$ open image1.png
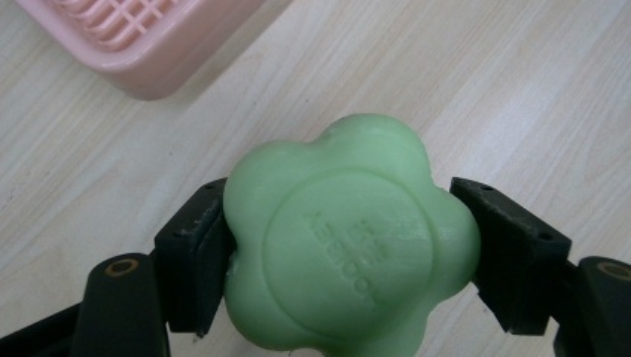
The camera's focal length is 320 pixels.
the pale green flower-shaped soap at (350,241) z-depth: 7.0 cm
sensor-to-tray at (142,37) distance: 12.6 cm
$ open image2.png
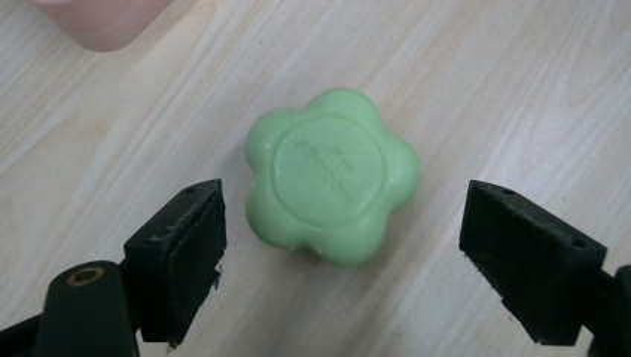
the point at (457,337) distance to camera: 13.3 cm
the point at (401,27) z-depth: 15.4 cm
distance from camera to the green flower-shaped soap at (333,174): 10.8 cm
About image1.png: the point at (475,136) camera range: 16.1 cm
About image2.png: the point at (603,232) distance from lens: 13.8 cm
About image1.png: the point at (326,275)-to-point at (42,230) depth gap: 8.2 cm
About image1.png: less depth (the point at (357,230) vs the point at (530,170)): The point at (357,230)
